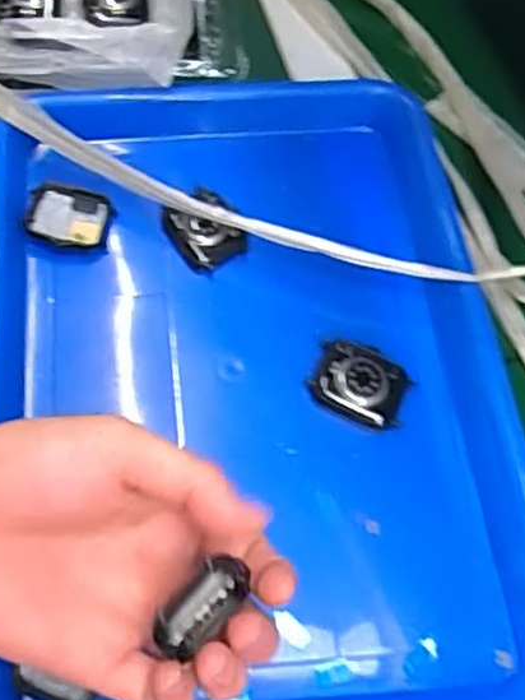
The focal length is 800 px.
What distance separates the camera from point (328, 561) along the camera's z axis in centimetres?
38.4

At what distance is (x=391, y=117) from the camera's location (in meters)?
0.467

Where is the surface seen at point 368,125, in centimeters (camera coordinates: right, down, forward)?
(6.2, -13.4, 47.2)

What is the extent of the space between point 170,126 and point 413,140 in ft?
0.472

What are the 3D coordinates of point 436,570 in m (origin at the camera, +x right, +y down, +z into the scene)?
(0.076, 0.097, 0.388)

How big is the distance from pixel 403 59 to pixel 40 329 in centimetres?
31.0

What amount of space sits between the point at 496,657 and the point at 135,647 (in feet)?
0.545

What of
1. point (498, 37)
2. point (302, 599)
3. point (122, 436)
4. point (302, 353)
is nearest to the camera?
point (122, 436)

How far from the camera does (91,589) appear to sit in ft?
0.930

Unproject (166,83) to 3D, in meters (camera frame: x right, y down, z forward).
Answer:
(-0.055, -0.154, 0.441)

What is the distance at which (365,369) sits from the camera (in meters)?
0.406

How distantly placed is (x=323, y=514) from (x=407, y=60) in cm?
31.6

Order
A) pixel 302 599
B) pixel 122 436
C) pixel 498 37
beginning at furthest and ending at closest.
pixel 498 37
pixel 302 599
pixel 122 436

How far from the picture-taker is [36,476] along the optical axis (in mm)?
267

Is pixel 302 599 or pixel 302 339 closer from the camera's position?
pixel 302 599

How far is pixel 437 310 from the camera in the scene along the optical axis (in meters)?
0.446

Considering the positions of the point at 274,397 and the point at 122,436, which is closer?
the point at 122,436

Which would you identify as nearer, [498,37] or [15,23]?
[15,23]

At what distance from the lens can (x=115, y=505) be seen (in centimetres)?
27.6

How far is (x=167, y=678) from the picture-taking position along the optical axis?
0.268 metres

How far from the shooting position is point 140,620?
0.969 ft

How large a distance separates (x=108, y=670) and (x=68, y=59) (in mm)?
309

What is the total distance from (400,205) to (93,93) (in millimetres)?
202
